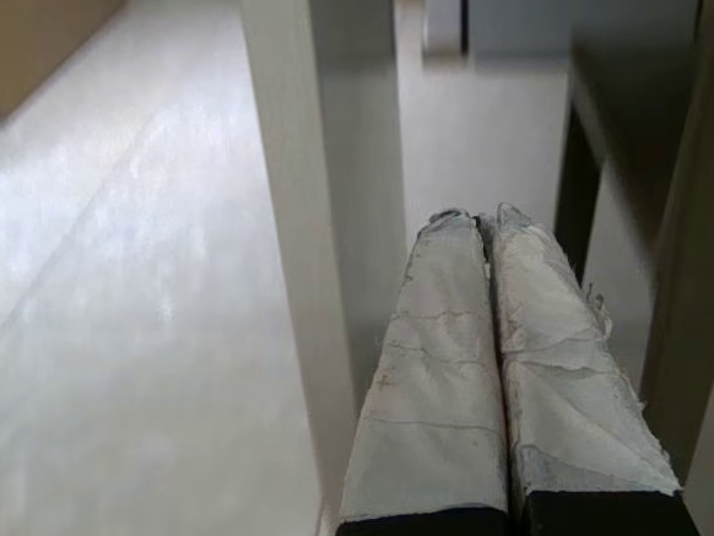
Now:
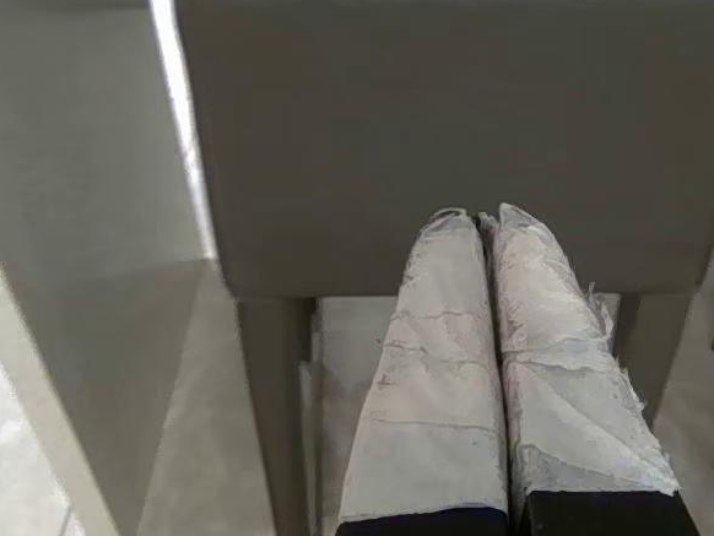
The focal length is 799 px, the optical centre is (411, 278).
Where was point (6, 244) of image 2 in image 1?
[346, 274]
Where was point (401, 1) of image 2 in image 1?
out of view
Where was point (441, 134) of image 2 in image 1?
out of view
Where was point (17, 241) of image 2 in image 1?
[350, 272]
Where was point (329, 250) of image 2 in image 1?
out of view
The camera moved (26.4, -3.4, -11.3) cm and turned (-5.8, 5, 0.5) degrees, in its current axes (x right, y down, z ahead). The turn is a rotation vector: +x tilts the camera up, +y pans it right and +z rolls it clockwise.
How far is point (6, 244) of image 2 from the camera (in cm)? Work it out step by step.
In image 1: (346, 274)
Lens distortion: small
Without the rotation = (346, 274) rotated by (5.8, -5, -0.5) degrees = (274, 193)
Disparity in x = 274 - 6 = 268 px
Pixels from centre = 274 - 411 = -137 px
Depth = (focal length · move right - pixels from centre · move ahead) / disparity = (799 · 26.4 - (-137) · (-11.3)) / 268 = (21093.6 - 1548.1) / 268 = 19545.5 / 268 = 72.9 cm
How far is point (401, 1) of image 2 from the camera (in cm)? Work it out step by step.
In image 1: out of view, so can't triangulate
Depth ≈ 47.4 cm
